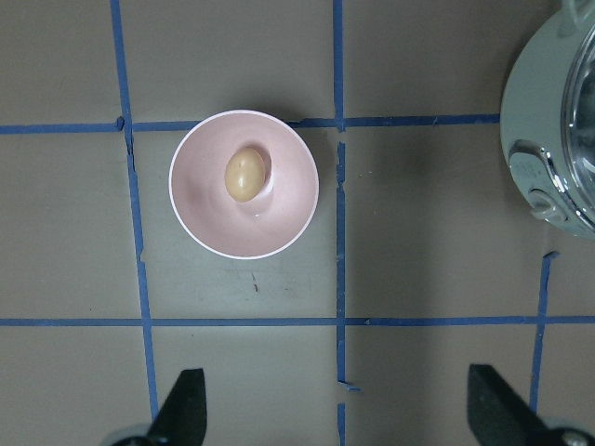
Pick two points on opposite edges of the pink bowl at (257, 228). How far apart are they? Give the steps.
True span ≈ 13.8 cm
Edge pixels: (244, 111), (244, 258)
Span in pixels = 258 - 111 = 147 px
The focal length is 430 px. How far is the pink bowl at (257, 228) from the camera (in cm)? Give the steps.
Distance = focal length · true span / span in pixels = 430 · 13.8 / 147 = 40.4 cm
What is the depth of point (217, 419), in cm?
52.5
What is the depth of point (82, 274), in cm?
48.4
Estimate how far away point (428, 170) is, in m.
0.447
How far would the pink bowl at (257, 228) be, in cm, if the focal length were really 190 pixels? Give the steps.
Distance = focal length · true span / span in pixels = 190 · 13.8 / 147 = 17.8 cm
